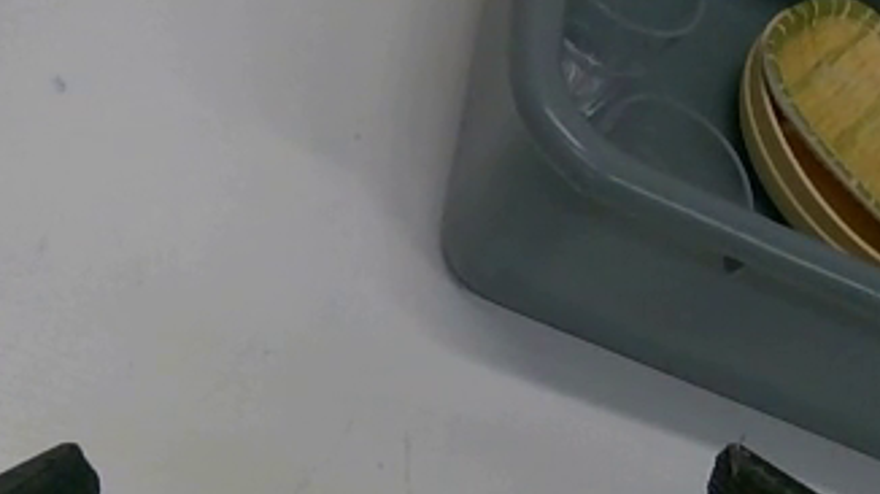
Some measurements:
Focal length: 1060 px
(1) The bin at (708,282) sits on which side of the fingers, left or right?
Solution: Right
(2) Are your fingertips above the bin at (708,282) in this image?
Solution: No
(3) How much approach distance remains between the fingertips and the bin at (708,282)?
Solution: 212mm
